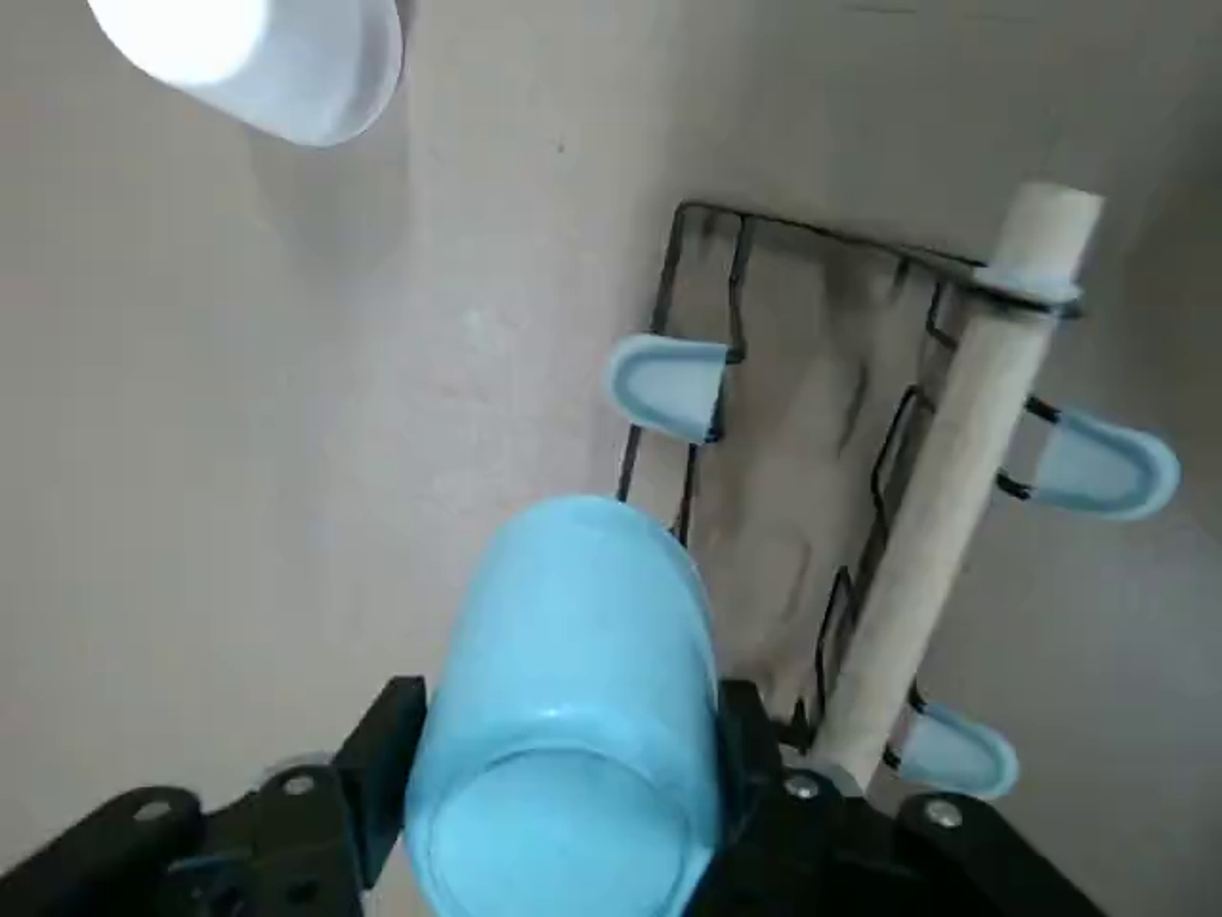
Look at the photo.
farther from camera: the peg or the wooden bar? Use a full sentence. Given the peg and the wooden bar, the farther one from the lens is the peg.
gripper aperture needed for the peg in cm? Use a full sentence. The true width of the peg is 2.4 centimetres.
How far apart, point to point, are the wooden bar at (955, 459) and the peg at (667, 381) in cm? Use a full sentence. As the crow flies, the wooden bar to the peg is 5.7 centimetres.
